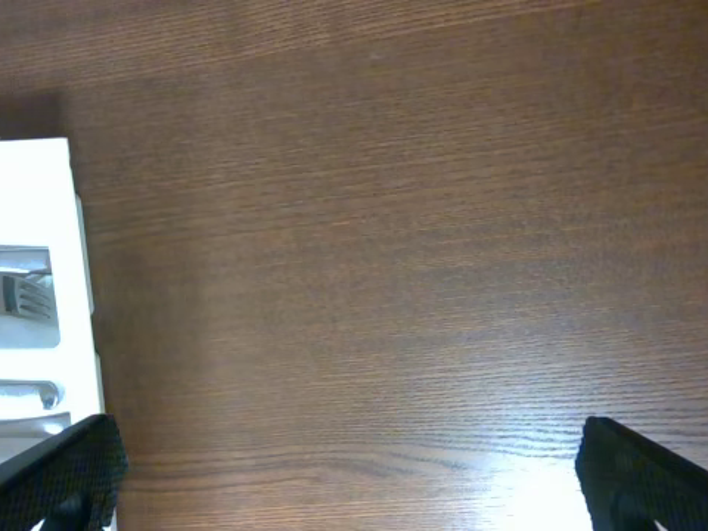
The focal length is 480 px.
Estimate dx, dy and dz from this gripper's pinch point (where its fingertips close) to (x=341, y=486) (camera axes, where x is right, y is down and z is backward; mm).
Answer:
(-7, 114, -226)

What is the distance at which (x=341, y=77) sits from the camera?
287 mm

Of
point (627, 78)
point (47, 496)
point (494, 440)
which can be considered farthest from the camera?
point (494, 440)

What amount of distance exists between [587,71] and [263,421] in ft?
0.972

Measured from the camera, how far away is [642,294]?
0.973 ft

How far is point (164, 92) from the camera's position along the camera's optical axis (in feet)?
0.959

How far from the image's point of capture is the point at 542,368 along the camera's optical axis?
0.305 metres

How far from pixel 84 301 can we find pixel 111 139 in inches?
4.17

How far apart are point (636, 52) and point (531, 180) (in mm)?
93

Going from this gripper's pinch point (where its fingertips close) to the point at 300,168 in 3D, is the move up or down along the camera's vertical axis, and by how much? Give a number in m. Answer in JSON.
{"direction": "up", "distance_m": 0.094}

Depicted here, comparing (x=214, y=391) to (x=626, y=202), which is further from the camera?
(x=214, y=391)

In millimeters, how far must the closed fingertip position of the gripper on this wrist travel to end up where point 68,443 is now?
49

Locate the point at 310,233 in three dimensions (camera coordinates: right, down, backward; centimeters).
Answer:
(-2.7, -2.0, -30.0)

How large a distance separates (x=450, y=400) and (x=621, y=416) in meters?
0.109

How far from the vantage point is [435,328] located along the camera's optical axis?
0.999 feet

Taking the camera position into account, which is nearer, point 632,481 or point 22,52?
point 632,481

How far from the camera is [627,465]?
7.9 centimetres

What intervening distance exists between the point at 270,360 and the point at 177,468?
102mm

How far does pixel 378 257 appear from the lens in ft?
0.985

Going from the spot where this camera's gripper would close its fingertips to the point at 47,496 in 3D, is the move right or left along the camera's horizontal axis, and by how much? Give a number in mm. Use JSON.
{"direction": "left", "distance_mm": 45}

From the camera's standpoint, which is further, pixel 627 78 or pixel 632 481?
pixel 627 78

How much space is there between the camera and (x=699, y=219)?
28.9cm

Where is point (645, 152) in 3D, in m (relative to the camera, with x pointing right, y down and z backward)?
(0.173, -0.067, -0.286)

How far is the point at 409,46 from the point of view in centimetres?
28.3

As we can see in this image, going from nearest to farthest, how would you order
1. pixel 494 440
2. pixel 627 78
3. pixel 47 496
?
1. pixel 47 496
2. pixel 627 78
3. pixel 494 440

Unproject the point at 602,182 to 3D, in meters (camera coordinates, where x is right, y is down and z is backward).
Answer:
(0.149, -0.050, -0.289)

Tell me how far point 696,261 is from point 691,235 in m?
0.017
